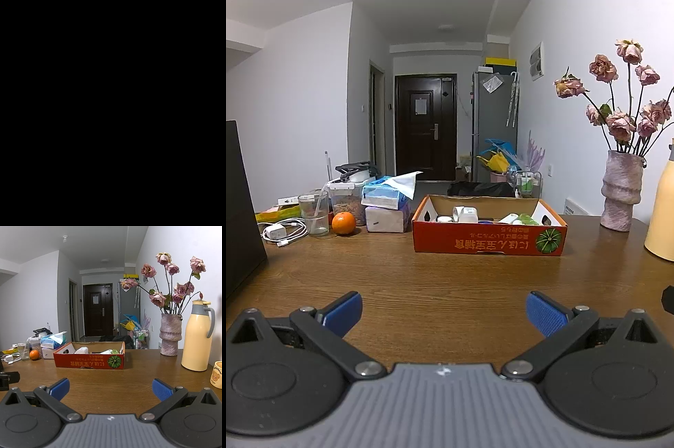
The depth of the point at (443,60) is 4.25 m.
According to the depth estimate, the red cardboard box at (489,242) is 0.54 m from the camera.
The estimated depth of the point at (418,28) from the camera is 3.27 m.
